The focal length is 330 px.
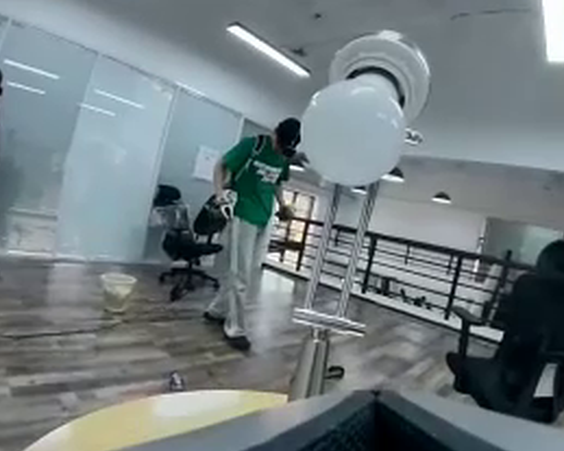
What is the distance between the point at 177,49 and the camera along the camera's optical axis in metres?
4.30

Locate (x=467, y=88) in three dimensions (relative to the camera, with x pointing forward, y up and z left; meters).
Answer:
(3.591, 1.826, -2.311)

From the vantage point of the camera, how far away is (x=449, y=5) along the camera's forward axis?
9.699 ft

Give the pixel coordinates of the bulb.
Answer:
[351,127]

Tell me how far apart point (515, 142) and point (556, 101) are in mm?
727

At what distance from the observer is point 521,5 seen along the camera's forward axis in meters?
2.41

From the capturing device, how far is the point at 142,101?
4177mm

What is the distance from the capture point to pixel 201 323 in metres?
2.81

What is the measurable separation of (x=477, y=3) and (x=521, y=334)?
11.564 ft

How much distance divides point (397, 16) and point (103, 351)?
4.48 m

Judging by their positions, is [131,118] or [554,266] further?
[131,118]

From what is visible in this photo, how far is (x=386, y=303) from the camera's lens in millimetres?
4314

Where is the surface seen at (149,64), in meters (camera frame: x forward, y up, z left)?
(4.117, 2.072, 1.810)

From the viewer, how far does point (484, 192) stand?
5.30 metres

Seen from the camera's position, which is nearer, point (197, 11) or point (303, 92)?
point (197, 11)

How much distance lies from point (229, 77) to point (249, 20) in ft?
2.93

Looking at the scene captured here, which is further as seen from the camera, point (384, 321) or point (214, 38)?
point (214, 38)

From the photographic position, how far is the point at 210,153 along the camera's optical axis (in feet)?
16.20
